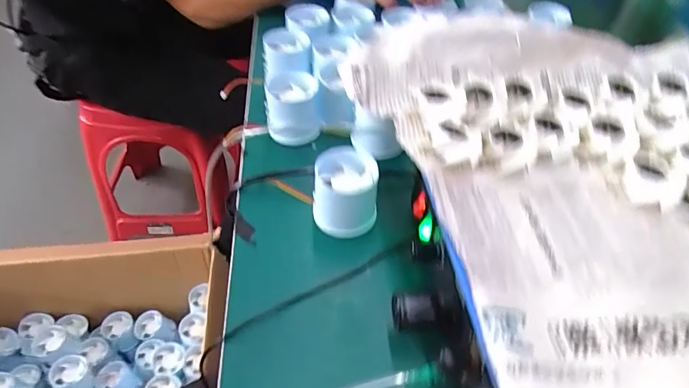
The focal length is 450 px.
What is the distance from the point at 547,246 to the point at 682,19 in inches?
33.23

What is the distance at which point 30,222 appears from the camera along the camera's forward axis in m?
1.245

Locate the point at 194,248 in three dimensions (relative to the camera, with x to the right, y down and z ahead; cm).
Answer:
(-24.9, 9.0, 75.6)

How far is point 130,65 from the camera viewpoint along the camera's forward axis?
854mm

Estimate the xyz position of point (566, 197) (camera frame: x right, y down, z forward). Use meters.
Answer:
(0.150, 0.002, 0.308)

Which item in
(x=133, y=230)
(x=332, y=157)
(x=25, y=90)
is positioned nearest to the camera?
(x=332, y=157)

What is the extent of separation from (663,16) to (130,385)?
1360 mm

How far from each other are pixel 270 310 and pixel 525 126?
23.2cm

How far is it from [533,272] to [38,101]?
1116 millimetres

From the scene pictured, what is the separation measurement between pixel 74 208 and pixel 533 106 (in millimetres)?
1206

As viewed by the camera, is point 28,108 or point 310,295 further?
point 28,108

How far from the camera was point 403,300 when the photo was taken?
0.980ft

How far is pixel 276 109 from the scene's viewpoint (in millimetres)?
461

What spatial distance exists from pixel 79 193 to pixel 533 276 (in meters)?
1.198

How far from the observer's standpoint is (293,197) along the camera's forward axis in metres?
0.414

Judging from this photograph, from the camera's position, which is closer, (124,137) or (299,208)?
(299,208)

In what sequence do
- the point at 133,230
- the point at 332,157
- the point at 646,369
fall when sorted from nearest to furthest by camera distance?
the point at 646,369 < the point at 332,157 < the point at 133,230

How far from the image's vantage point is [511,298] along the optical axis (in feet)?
0.804

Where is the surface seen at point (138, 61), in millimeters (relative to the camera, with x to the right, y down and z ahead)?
(-377, -243, 835)

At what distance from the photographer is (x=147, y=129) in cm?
100.6

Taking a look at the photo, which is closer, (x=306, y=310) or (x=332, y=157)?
(x=306, y=310)

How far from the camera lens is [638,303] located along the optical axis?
0.819 ft

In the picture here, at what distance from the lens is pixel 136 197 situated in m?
1.572
